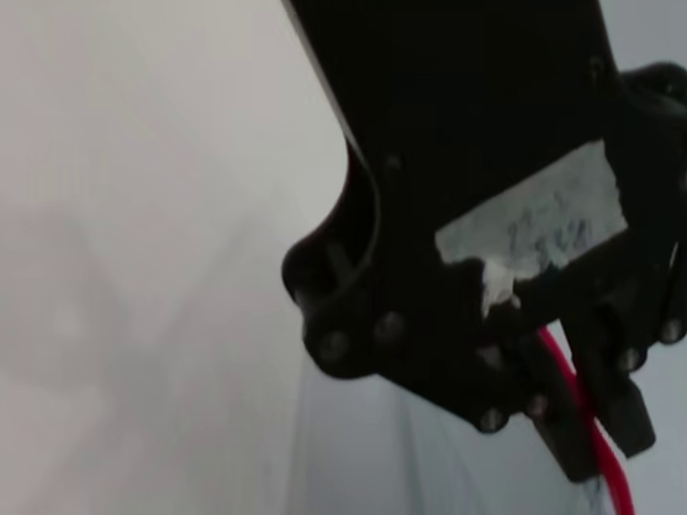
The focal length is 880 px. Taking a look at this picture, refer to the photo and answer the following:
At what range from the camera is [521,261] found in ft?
0.31

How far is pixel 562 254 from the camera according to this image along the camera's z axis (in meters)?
0.09

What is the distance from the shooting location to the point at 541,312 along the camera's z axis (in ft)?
0.32

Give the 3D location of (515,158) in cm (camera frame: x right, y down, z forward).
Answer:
(1.7, -1.0, 8.8)

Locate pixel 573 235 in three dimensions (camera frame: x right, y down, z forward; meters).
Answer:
(0.025, -0.002, 0.093)

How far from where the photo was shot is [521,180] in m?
0.09

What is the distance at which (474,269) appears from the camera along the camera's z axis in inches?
3.63

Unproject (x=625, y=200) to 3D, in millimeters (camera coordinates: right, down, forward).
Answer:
(30, -6, 93)

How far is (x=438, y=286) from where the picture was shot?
9.2 cm

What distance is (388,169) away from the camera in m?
0.09

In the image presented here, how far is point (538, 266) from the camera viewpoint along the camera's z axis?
9.4 centimetres

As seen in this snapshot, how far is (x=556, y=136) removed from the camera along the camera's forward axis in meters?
0.09
